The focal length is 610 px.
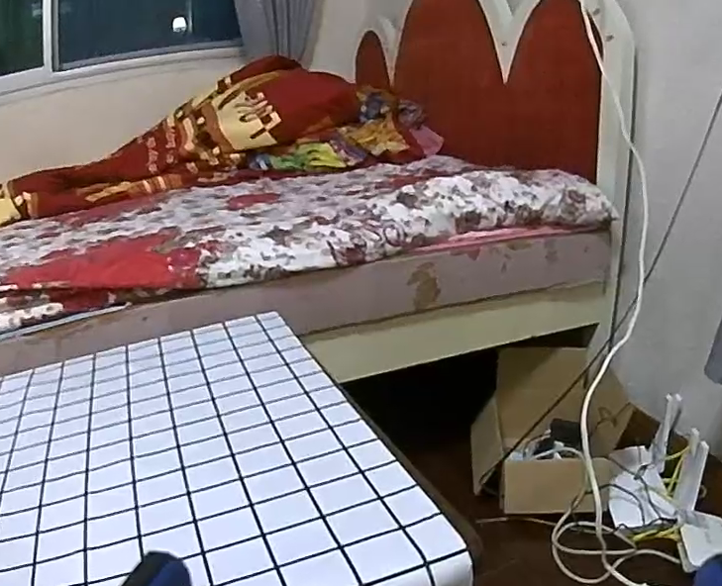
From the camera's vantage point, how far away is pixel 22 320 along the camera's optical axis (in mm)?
769

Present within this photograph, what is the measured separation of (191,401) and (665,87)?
985 millimetres

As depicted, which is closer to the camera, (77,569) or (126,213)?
(77,569)

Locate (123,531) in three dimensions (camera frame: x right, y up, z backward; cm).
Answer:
(-18.7, -17.4, -41.4)

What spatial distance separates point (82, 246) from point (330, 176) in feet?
2.36

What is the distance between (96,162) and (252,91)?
518 millimetres

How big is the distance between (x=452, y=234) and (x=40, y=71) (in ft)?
5.90

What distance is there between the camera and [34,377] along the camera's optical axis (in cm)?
69.7

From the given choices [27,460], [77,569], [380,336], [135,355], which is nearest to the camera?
[77,569]

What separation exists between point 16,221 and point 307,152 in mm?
812

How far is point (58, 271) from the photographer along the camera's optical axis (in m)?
0.84

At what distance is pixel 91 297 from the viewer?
80.9 centimetres

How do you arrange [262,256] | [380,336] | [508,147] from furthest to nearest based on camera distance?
[508,147] > [380,336] > [262,256]

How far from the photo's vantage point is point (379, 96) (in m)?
1.79

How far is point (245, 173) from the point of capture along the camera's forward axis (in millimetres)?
1637

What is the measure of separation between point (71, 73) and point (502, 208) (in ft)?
5.75

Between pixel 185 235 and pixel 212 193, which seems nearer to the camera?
pixel 185 235

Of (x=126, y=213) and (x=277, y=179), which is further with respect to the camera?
(x=277, y=179)

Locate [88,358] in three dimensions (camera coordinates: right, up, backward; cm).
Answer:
(-36.1, -7.5, -74.2)

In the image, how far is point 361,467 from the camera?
470mm

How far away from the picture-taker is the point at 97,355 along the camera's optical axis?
747mm

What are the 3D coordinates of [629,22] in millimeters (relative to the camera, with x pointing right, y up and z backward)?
(514, 567, -1055)

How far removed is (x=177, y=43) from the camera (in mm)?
2132
